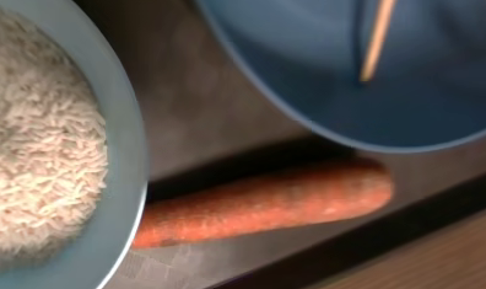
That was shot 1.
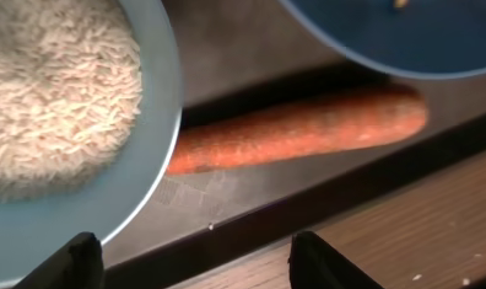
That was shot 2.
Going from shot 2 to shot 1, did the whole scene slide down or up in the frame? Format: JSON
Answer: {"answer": "down"}
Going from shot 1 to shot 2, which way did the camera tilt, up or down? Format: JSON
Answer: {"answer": "down"}
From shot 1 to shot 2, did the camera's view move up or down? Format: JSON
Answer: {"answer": "down"}
